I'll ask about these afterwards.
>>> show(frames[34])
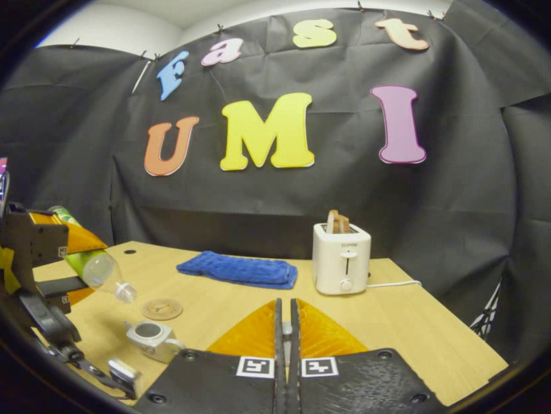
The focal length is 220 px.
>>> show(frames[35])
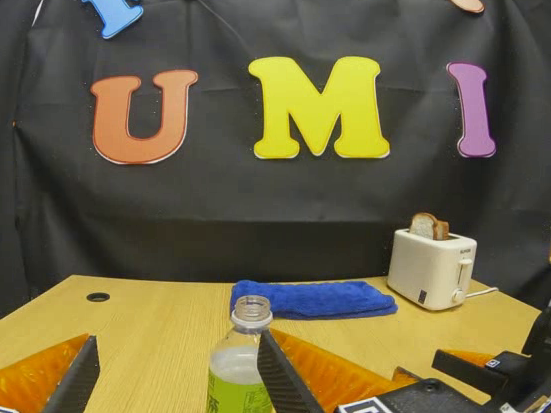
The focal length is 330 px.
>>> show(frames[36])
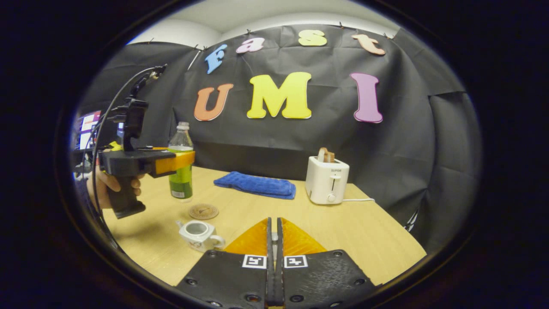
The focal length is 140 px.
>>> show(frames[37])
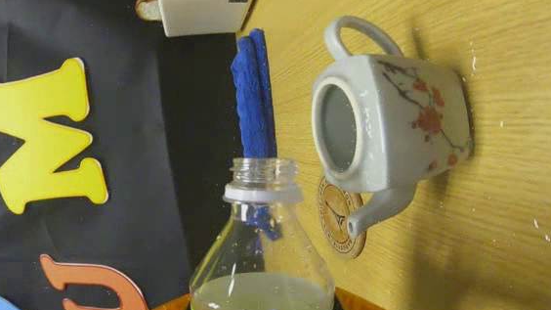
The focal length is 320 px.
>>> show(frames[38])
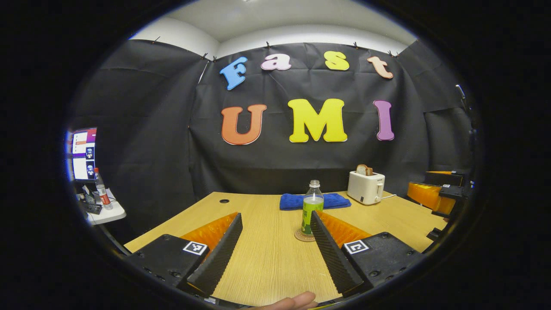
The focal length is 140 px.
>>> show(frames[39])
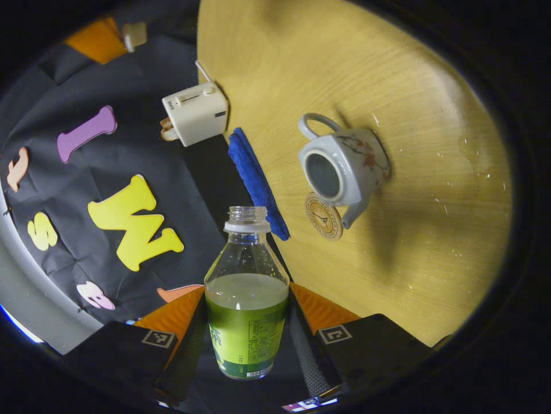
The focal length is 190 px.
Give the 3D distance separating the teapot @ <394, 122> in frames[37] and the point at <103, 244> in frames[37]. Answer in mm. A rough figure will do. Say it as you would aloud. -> Seven hundred two millimetres
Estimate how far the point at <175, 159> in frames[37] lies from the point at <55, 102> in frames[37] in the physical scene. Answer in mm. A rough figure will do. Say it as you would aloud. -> Two hundred ninety-four millimetres
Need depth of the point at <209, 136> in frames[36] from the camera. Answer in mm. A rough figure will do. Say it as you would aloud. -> Eight hundred nineteen millimetres
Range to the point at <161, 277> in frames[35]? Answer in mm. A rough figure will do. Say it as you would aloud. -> Seven hundred forty-four millimetres
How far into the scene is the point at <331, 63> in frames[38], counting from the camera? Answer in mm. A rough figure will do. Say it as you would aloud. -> Six hundred eighty-five millimetres
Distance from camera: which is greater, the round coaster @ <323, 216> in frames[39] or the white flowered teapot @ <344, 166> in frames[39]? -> The round coaster
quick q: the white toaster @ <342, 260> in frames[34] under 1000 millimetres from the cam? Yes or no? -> Yes
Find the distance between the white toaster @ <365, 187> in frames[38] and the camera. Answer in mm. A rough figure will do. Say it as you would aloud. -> Five hundred twenty-one millimetres
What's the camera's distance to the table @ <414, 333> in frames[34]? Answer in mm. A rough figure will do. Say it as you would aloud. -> Two hundred fifty-one millimetres
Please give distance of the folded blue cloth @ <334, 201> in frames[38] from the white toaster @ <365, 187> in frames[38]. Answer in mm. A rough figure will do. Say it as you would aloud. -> One hundred sixty-five millimetres
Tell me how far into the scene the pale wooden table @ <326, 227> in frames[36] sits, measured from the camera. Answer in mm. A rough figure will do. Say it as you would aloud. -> Three hundred eleven millimetres
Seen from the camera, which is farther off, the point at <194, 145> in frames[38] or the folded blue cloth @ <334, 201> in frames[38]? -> The point at <194, 145> in frames[38]
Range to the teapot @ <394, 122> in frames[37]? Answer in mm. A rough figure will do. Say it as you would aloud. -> Ninety-eight millimetres
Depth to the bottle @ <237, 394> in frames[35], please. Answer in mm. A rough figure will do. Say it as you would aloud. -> One hundred eighty-five millimetres
